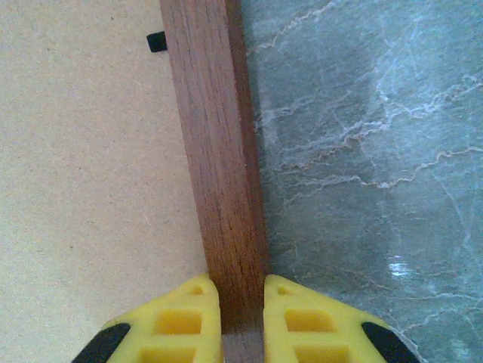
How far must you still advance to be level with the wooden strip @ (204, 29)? Along the gripper's pointing direction, the wooden strip @ (204, 29) lies ahead of the fingertips by 0.7 centimeters.
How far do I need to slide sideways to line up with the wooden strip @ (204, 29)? Lining my fingers up with the wooden strip @ (204, 29) takes a sideways move of 1.0 centimeters left.
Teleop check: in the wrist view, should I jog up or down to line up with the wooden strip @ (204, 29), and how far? The gripper's vertical error to the wooden strip @ (204, 29), expressed in its own frame, is 7.4 centimeters up.
